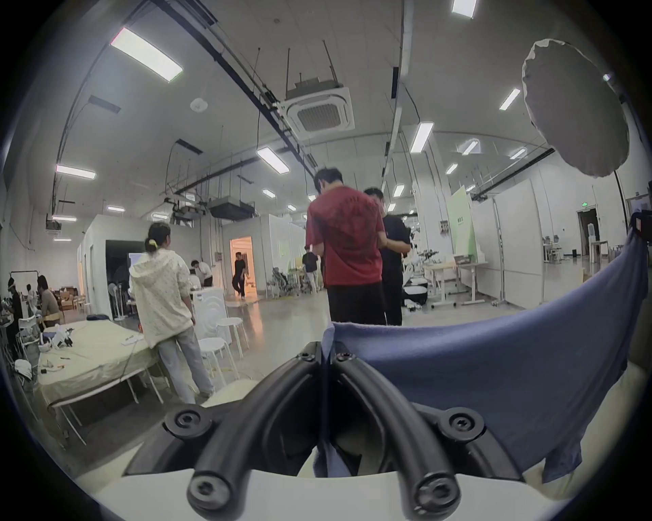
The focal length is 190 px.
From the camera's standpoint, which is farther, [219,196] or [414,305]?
[219,196]

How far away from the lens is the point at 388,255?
157.8cm

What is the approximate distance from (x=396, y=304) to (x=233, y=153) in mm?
6961

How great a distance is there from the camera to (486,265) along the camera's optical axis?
2.785m

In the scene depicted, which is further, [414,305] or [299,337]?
[414,305]

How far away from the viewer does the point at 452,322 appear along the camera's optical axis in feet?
7.493

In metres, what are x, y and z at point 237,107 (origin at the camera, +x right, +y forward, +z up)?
(-2.283, 3.564, 3.979)

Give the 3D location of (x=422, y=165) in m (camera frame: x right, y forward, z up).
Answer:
(3.096, 5.217, 3.093)

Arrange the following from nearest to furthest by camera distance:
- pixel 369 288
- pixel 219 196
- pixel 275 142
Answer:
1. pixel 369 288
2. pixel 275 142
3. pixel 219 196

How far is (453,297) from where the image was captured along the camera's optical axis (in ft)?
10.939

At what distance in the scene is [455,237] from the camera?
3550mm

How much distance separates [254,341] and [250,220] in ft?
18.336

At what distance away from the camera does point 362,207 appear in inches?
41.25

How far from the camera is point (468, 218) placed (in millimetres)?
2868

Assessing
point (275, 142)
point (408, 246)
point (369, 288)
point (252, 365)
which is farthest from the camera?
point (275, 142)

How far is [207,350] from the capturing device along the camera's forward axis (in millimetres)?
1230

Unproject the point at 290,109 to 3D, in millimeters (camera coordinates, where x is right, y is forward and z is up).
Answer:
(-517, 2194, 2201)

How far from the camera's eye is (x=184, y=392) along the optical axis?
0.957 meters

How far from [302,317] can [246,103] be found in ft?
17.685

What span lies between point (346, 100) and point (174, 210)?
659.5 cm

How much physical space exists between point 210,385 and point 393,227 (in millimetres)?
2030

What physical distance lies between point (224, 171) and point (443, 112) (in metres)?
6.708
